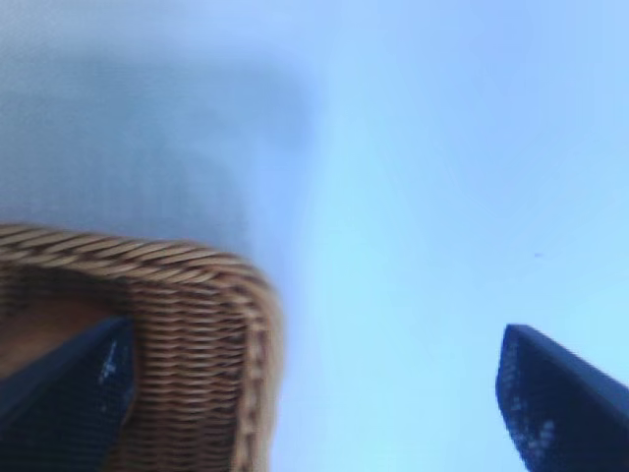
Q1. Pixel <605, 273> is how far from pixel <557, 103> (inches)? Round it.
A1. 4

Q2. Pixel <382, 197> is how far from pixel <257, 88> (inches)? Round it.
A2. 4

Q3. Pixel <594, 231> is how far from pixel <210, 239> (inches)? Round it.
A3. 9

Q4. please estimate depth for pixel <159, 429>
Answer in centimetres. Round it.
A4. 29

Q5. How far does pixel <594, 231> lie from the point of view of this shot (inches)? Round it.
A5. 11

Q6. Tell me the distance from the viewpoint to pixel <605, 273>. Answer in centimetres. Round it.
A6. 29

